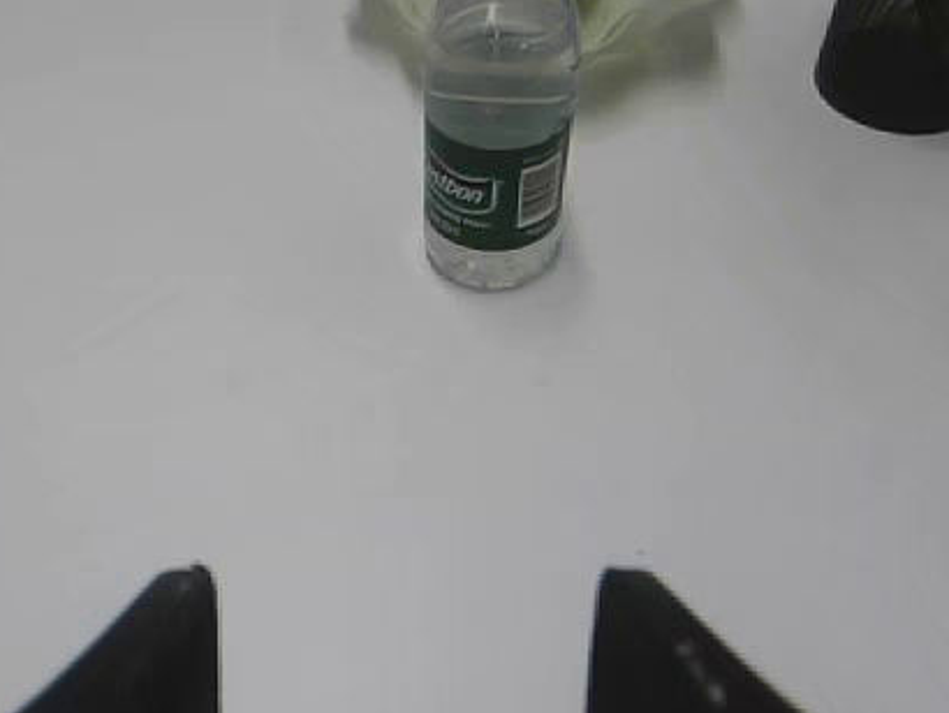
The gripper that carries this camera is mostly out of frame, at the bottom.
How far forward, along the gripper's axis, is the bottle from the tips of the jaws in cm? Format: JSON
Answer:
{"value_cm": 31.4}
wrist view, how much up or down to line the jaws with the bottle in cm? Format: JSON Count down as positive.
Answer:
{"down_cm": -3.4}
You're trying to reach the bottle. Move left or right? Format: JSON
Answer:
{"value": "right"}
